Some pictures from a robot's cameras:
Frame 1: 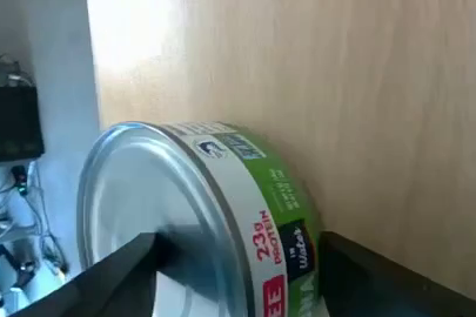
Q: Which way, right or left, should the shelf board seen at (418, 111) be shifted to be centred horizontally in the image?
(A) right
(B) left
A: B
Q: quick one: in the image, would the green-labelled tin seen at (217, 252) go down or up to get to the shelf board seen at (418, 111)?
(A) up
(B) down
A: A
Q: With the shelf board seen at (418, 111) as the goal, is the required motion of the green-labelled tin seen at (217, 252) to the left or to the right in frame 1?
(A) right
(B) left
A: A
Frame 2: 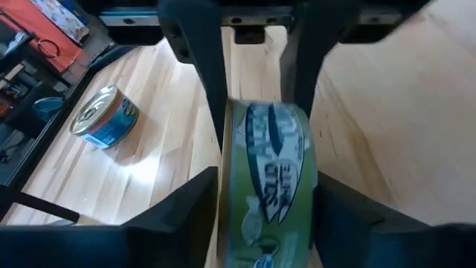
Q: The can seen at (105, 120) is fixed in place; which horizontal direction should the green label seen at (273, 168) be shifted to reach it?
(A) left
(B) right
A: A
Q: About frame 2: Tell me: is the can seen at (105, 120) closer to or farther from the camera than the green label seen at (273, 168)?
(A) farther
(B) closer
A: A
